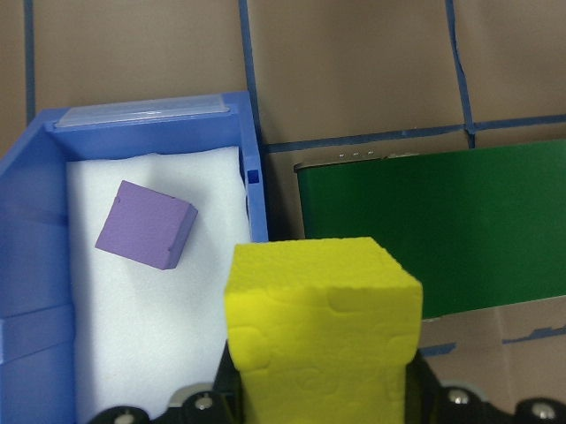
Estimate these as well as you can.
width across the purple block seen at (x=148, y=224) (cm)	6.5
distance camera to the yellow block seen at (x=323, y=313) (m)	0.121
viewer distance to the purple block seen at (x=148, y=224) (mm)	334
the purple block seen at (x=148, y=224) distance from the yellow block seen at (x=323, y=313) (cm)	24.7
